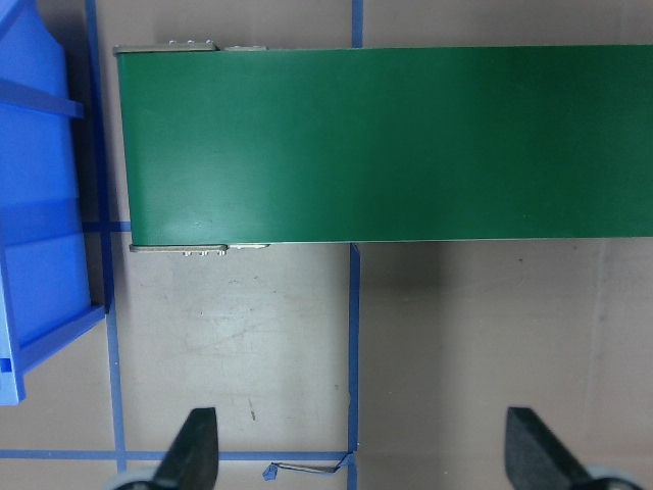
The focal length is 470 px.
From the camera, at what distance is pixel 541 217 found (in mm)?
383

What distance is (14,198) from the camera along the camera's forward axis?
13.75 inches

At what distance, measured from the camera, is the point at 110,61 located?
43.2 cm

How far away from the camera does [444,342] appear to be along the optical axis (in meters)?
0.472

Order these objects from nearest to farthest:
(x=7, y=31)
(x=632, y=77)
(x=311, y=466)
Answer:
(x=7, y=31) < (x=632, y=77) < (x=311, y=466)

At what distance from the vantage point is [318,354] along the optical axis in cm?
47.5

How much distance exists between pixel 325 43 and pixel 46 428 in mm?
475

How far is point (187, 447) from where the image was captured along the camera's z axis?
0.393ft

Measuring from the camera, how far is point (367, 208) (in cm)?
38.2

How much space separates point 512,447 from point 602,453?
1.464 ft

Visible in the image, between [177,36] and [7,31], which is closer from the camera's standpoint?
[7,31]

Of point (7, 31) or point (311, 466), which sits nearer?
point (7, 31)

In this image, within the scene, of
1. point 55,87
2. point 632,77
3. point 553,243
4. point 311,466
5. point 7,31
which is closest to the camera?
point 7,31

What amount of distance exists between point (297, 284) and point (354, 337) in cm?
7.8

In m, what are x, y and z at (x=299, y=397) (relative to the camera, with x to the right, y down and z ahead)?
(-0.030, 0.153, 0.482)

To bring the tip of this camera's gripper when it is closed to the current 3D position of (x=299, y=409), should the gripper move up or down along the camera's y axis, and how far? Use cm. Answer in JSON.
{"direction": "down", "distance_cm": 10.9}

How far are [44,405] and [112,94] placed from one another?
321mm

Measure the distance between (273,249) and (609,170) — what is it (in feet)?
0.972

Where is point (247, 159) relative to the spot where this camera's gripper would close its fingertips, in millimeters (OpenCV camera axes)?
(-78, -127, 217)

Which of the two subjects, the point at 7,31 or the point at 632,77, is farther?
the point at 632,77

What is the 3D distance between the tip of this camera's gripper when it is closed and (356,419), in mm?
346

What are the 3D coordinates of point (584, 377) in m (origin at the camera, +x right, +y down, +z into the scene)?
(0.257, 0.132, 0.477)

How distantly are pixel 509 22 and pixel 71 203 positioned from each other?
0.430 m

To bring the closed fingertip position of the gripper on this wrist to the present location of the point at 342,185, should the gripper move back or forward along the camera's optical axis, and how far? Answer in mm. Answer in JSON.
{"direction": "forward", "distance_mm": 220}

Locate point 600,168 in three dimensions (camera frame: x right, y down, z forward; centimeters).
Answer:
(21.7, -6.2, 37.8)

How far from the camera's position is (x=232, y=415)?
1.591 feet

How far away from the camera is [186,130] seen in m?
0.374
